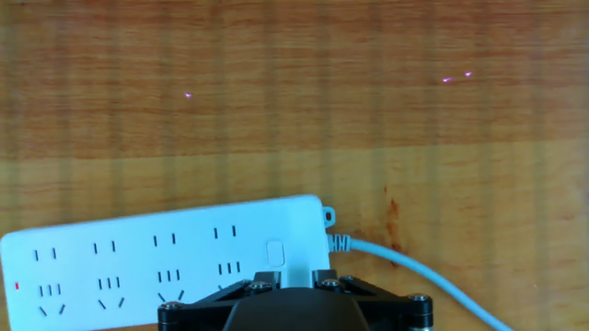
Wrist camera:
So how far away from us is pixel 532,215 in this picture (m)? 0.315
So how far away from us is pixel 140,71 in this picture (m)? 0.319
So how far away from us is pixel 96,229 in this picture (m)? 0.290
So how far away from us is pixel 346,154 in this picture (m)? 0.317
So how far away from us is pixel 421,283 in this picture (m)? 0.316
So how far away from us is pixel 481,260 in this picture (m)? 0.316
